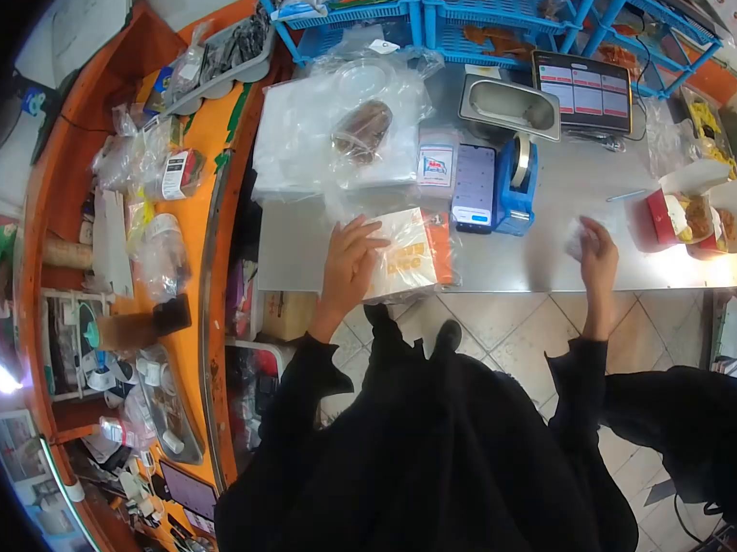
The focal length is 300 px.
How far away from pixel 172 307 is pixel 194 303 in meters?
0.41

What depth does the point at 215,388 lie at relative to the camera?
613mm

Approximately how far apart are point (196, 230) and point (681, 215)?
1.07 m

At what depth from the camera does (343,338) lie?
52.39 inches

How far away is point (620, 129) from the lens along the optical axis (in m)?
0.41

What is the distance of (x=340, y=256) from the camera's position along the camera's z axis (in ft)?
1.21

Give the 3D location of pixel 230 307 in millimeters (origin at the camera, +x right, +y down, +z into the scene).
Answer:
(-501, 110, 978)

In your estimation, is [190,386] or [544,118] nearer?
[544,118]

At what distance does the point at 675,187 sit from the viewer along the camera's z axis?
0.33 meters

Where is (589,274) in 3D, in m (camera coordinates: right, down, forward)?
(0.280, -0.002, 0.303)

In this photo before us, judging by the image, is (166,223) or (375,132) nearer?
(375,132)

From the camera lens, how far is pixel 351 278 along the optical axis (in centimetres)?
36.4

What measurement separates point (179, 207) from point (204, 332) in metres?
0.31

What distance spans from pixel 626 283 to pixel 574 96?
16.10 inches

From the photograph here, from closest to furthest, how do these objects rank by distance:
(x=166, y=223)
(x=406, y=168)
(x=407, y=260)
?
(x=407, y=260), (x=406, y=168), (x=166, y=223)

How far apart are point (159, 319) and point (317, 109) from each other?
95.1cm

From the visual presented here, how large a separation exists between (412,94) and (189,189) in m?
0.54

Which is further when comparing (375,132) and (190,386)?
(190,386)

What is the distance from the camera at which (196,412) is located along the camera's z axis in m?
0.57

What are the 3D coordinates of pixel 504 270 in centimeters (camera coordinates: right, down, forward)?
(27.3, -1.2, 55.7)

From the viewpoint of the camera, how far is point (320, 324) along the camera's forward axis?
373 mm

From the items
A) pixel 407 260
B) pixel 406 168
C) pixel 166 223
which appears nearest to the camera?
pixel 407 260

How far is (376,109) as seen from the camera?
442 millimetres
